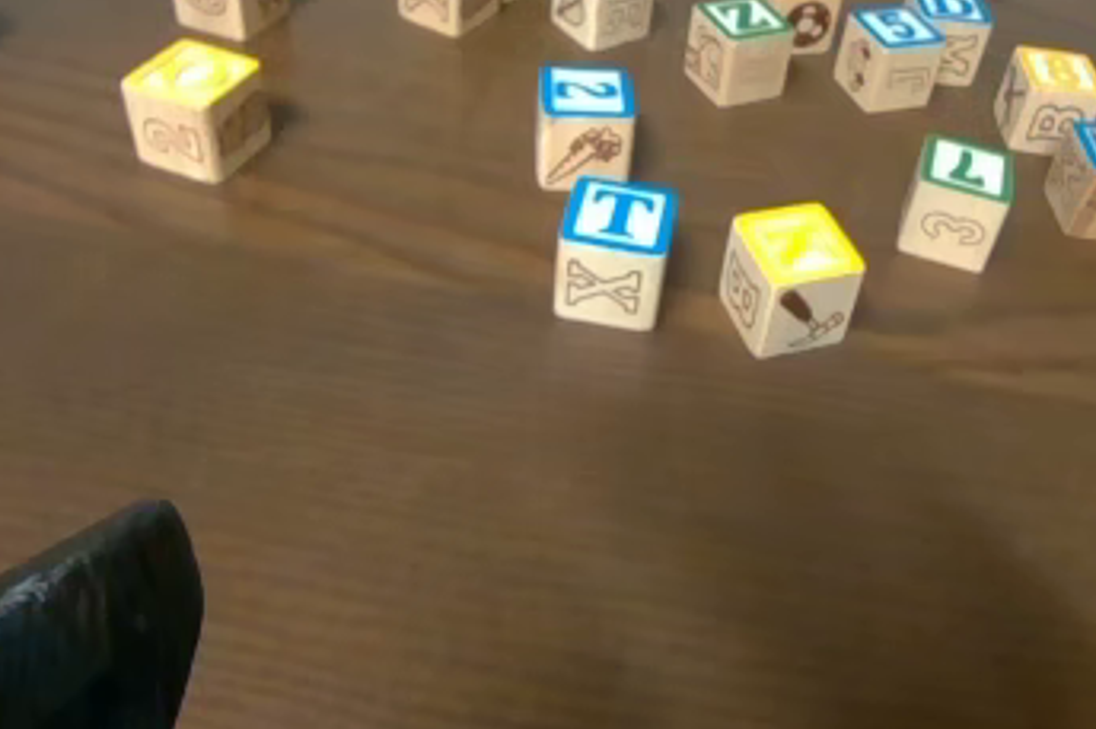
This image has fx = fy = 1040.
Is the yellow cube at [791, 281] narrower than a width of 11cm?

yes

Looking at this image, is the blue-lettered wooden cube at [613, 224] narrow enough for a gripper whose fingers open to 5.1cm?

yes

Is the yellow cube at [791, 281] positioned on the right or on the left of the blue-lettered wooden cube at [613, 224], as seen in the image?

right

